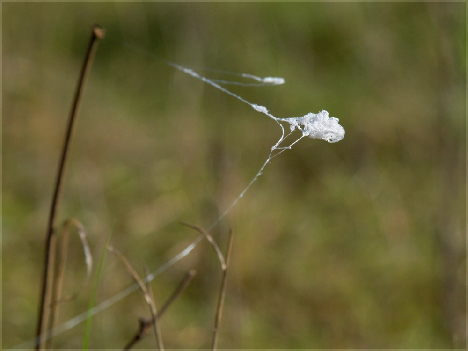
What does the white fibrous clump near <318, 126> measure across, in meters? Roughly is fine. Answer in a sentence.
Side to side, the width of the white fibrous clump near <318, 126> is about 0.01 m.
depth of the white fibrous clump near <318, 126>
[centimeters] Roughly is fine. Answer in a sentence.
The camera sees the white fibrous clump near <318, 126> at a depth of 16 cm.
